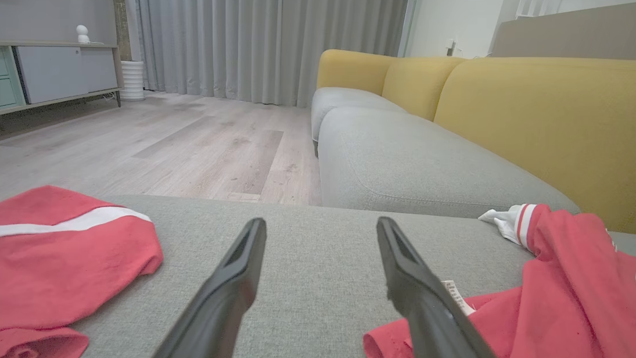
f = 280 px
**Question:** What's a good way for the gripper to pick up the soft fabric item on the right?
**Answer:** Pinch a raised fold and lift

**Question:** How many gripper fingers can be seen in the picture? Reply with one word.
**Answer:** Two

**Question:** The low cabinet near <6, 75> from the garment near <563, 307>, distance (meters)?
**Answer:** 2.35 meters

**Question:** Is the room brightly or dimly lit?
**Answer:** Brightly, with soft, even light

